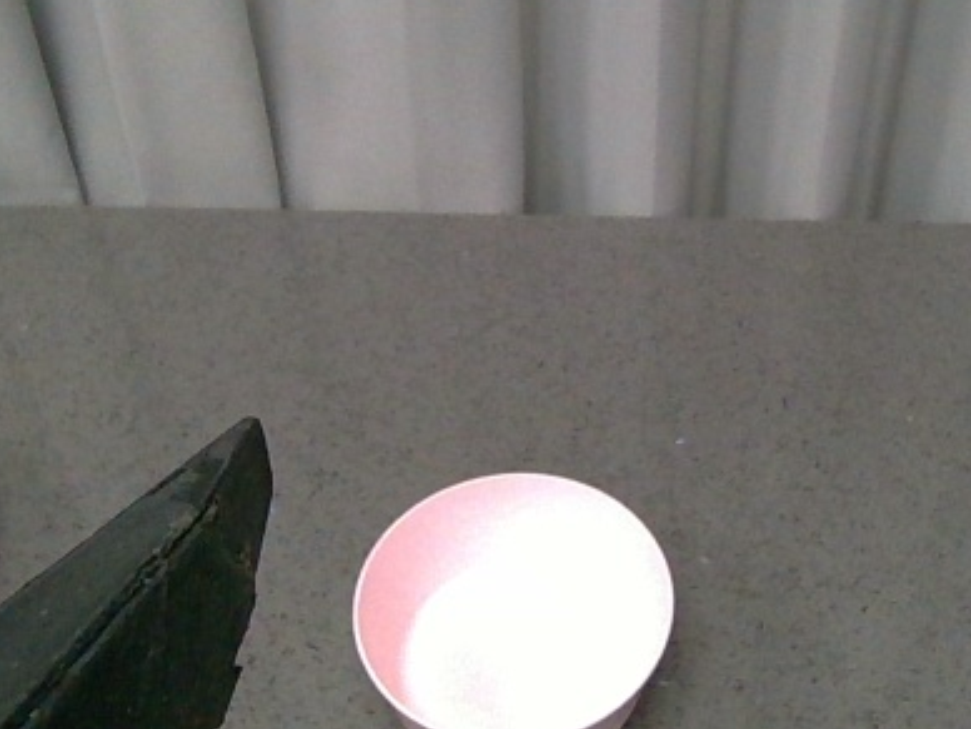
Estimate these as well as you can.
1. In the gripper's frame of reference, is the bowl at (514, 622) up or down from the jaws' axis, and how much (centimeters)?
Go 28.5 cm down.
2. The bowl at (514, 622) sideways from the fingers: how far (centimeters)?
3.5 cm left, approximately.
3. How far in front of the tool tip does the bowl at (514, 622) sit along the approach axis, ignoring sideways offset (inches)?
Roughly 7.9 in ahead of the tips.
